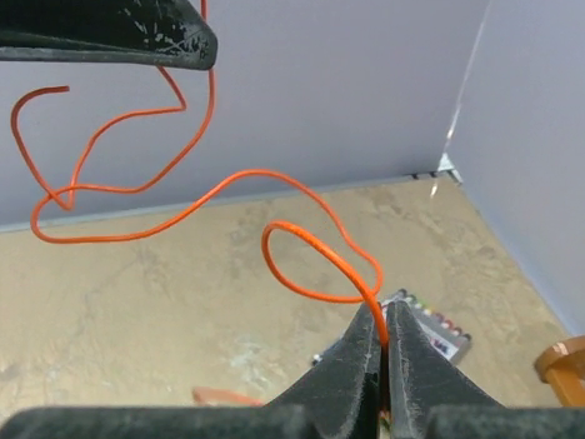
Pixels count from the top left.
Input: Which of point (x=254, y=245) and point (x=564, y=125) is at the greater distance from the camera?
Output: point (x=254, y=245)
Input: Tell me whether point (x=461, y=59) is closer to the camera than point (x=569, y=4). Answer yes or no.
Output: no
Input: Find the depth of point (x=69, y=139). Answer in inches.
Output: 25.1 in
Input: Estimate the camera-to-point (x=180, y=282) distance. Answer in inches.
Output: 23.3 in
